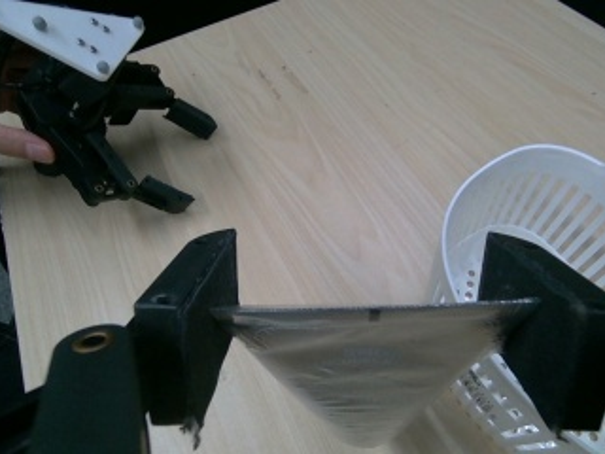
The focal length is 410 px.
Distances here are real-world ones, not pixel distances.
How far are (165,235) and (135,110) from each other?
110mm

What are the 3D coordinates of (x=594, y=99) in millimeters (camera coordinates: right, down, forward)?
(268, -117, 363)

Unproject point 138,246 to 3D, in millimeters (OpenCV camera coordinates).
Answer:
(-126, 15, 323)

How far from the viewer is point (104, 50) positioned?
0.842 ft

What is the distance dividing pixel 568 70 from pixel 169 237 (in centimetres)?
40.0

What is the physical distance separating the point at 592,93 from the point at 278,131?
293 mm

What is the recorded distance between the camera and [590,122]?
0.349 metres

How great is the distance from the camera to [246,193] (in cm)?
34.2

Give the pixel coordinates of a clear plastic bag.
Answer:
(363, 373)

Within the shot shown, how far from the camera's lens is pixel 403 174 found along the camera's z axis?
33.7 centimetres

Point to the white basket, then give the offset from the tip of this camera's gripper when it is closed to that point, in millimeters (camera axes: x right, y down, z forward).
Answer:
[579,199], offset (139, -22, 106)

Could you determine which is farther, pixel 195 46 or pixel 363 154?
pixel 195 46

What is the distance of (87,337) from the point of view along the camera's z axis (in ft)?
0.222

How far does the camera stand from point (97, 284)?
30.9 centimetres

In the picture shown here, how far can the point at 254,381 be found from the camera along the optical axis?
0.261 metres

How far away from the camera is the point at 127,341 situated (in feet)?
0.215

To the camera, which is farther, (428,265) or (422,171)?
(422,171)

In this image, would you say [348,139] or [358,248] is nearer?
[358,248]

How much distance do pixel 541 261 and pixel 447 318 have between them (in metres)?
0.027
